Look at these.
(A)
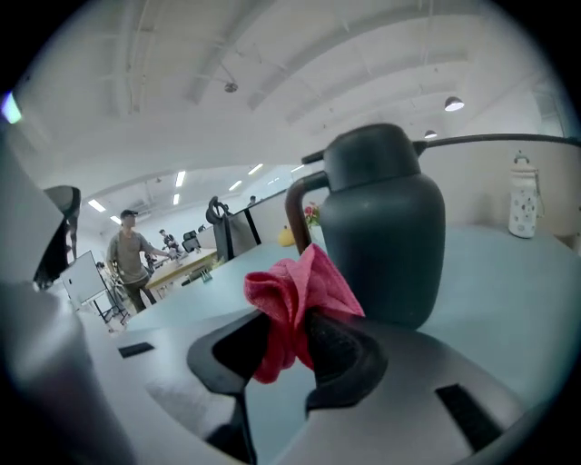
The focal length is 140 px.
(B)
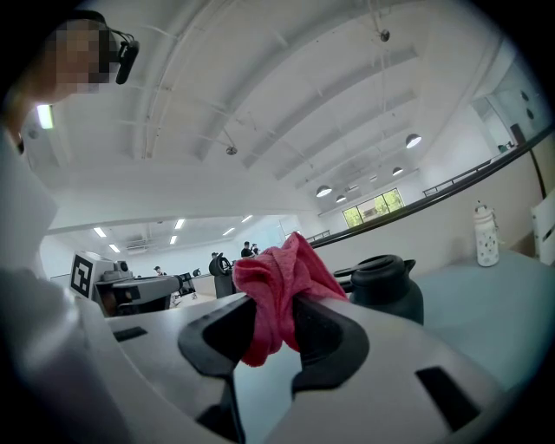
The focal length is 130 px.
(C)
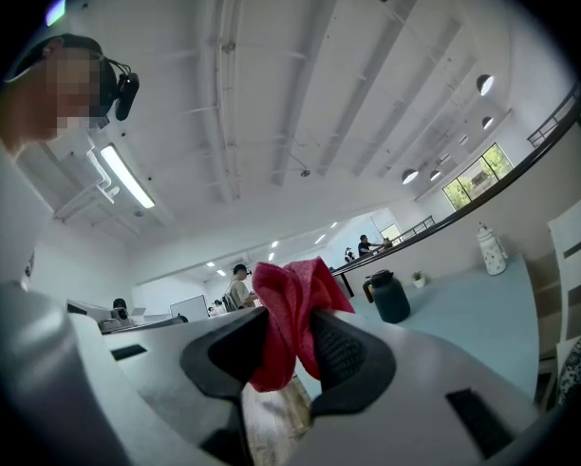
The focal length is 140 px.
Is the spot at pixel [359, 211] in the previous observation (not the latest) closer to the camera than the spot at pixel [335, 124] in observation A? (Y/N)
N
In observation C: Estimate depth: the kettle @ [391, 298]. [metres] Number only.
0.471
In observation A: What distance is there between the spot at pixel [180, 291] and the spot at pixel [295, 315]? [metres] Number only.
0.648
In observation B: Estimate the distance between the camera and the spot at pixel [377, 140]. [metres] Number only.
3.593
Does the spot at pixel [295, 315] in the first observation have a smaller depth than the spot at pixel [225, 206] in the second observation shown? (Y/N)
Y
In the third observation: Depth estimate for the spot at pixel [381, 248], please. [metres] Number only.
3.970
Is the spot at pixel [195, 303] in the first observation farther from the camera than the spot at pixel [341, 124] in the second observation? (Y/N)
N
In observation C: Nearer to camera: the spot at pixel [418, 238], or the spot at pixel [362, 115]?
spot at pixel [418, 238]
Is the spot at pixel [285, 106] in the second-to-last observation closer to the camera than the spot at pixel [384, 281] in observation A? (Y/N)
N
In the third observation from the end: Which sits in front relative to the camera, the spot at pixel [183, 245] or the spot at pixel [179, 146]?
spot at pixel [179, 146]
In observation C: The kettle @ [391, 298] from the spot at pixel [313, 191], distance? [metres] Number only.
3.777
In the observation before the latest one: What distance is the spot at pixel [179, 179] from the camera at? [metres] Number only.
2.226
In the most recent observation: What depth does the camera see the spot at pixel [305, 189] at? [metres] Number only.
3.908
